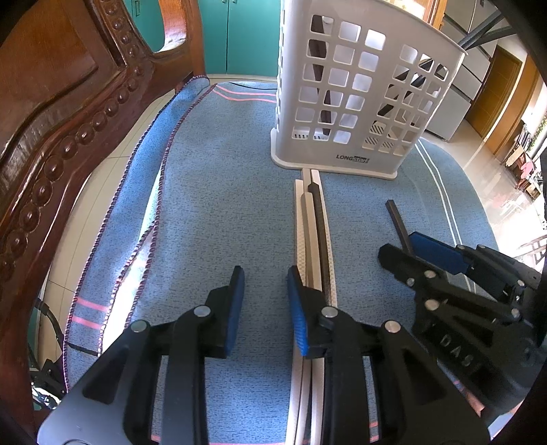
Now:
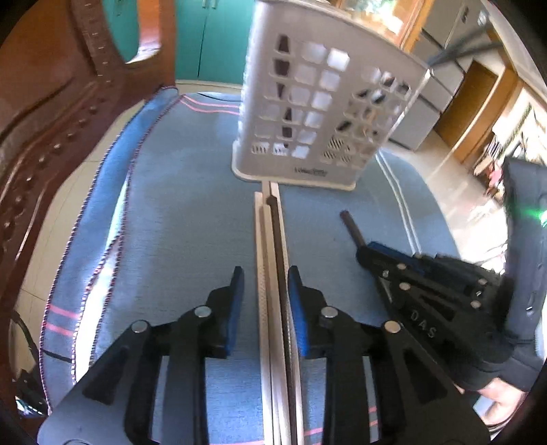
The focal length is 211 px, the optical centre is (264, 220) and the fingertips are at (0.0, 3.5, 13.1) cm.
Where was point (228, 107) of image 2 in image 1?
[263, 95]
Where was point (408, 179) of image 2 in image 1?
[447, 168]
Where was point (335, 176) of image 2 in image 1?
[377, 163]
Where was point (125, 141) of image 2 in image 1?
[157, 131]
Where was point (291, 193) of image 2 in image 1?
[333, 181]
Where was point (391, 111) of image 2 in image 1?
[431, 95]
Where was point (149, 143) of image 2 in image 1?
[183, 132]
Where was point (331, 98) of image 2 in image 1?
[370, 79]
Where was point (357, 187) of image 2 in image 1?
[399, 176]
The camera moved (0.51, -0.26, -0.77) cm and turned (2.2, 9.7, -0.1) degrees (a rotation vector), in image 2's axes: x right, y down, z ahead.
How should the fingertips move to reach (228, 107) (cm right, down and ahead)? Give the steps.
Same point in image 1: (263, 95)
Lens distortion: too large to triangulate
Estimated depth ≈ 24.0 cm
Right of the camera ≈ -4.5 cm
Down from the camera ≈ -14.5 cm
From the fingertips = (right, down, depth) − fingertips = (-4.5, -14.5, 24.0) − (0.0, 3.5, 13.1) = (-4.5, -18.0, 10.9) cm
If I closed now, would that point be between the fingertips? no
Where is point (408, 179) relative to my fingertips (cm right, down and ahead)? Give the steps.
Same point in image 1: (447, 168)
Lens distortion: too large to triangulate
Estimated depth ≈ 24.9 cm
Right of the camera ≈ 21.0 cm
Down from the camera ≈ -6.0 cm
From the fingertips = (right, down, depth) − fingertips = (21.0, -6.0, 24.9) − (0.0, 3.5, 13.1) = (21.0, -9.5, 11.8) cm
If I closed now, would that point be between the fingertips? no
